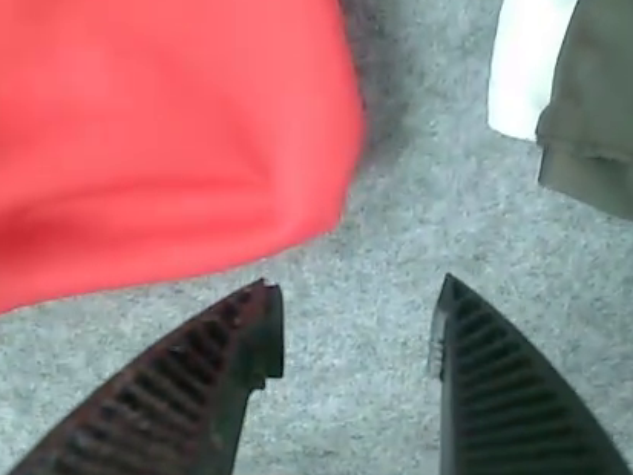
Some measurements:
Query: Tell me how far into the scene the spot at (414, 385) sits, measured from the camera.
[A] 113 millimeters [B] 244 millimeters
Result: B
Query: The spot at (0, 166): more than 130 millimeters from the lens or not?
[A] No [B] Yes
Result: B
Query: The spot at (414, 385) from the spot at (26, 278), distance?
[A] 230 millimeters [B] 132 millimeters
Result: B
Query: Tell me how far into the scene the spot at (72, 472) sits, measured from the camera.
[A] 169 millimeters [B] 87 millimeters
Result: B
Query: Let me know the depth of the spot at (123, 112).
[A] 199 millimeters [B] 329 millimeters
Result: A
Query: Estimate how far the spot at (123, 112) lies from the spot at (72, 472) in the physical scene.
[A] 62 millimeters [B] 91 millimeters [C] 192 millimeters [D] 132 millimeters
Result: D
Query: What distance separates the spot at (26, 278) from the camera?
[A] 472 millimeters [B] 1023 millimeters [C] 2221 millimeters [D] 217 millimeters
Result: D
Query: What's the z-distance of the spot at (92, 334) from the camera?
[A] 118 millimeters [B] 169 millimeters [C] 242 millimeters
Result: C
